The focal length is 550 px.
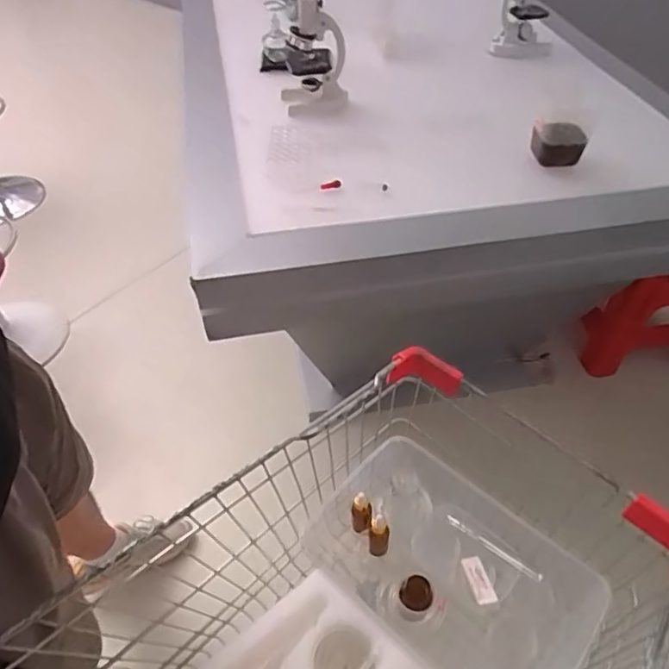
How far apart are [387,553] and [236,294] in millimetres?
492

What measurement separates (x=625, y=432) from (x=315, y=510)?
1.380 m

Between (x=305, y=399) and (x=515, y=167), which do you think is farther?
(x=305, y=399)

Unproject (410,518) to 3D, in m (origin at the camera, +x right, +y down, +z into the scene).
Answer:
(0.120, 0.289, 0.860)

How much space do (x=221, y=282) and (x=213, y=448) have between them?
90.1 cm

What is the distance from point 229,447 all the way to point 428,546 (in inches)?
37.88

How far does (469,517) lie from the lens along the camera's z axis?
82.9cm

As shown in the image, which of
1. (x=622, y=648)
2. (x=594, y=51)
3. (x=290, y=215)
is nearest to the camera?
(x=622, y=648)

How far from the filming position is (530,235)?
981 mm

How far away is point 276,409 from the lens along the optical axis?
171.3 centimetres

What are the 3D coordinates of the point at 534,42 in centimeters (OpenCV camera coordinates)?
(52.7, -77.1, 144.7)

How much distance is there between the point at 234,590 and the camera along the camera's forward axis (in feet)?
2.488

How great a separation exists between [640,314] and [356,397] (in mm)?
1220

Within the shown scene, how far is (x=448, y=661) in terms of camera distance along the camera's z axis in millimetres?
820

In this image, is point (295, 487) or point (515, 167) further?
point (515, 167)

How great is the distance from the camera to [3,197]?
2.238m

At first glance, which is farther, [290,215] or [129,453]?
[129,453]

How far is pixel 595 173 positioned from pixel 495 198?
20.9cm

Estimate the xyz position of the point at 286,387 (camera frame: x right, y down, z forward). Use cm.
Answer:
(-15.1, 16.7, 172.4)

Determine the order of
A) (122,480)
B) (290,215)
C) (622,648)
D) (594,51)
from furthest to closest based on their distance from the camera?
1. (122,480)
2. (594,51)
3. (290,215)
4. (622,648)

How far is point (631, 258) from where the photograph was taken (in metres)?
1.043

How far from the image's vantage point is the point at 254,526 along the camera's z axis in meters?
0.696

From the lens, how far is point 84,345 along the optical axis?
178.2 centimetres
